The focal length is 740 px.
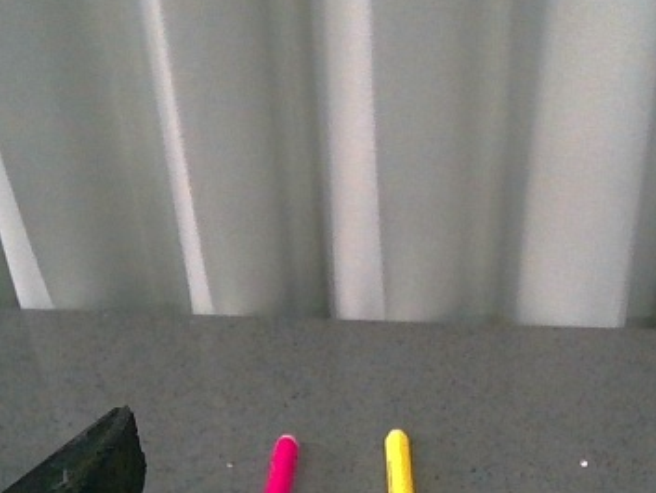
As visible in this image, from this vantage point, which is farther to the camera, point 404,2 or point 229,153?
point 229,153

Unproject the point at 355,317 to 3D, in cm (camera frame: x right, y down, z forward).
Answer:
(2.5, 6.3, 66.2)

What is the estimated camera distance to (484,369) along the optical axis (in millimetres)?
578

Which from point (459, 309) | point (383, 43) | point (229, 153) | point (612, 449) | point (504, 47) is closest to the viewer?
point (612, 449)

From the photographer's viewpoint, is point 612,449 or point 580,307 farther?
point 580,307

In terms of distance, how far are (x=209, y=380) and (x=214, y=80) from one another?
0.760ft

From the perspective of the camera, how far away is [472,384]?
0.562m

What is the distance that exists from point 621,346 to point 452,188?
0.192 metres

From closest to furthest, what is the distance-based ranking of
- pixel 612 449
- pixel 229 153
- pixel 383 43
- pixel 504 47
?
pixel 612 449
pixel 383 43
pixel 504 47
pixel 229 153

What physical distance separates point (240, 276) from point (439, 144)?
0.213 meters

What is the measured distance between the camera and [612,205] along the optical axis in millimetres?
569

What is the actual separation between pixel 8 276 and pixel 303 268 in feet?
0.930

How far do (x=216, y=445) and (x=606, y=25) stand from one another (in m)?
0.397

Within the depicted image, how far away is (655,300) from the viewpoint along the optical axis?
65.7cm

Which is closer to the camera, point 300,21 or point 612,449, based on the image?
point 612,449

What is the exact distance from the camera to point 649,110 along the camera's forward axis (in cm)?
52.6

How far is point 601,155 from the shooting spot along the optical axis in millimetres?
550

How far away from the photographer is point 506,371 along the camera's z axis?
0.574 meters

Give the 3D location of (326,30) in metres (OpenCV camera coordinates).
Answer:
(-0.001, -0.158, 0.550)

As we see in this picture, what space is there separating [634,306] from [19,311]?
556 mm

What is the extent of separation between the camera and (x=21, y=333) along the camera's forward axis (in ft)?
2.153

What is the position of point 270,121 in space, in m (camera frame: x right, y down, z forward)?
(-0.046, -0.101, 0.612)

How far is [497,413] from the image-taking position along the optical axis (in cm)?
52.9
